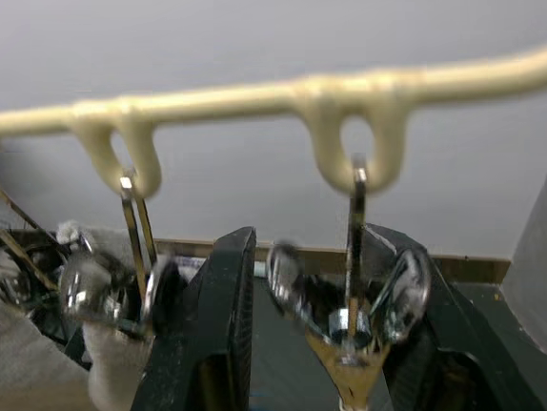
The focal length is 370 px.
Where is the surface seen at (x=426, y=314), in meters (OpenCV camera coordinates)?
(0.028, 0.020, 0.067)

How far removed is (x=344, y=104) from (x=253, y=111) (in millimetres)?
19

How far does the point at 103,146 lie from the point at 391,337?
0.070 metres

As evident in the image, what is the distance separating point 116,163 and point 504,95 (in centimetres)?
8.4

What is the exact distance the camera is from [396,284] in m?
0.071

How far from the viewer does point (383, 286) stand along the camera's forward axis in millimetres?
75

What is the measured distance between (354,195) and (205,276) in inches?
1.40

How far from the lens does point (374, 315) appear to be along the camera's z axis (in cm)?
7.3

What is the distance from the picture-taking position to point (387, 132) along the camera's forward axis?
73 millimetres

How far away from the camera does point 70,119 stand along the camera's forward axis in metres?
0.078

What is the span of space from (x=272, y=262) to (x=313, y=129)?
35 mm

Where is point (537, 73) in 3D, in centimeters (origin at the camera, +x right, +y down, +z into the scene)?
(5.2, -2.6, 7.1)

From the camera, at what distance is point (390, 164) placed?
0.078m

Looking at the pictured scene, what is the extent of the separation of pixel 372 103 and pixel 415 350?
4.6 centimetres

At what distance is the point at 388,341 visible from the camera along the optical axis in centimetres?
7.0

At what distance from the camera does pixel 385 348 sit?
0.071m

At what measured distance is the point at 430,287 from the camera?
0.225ft

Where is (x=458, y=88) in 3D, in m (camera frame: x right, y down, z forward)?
(0.035, -0.022, 0.070)
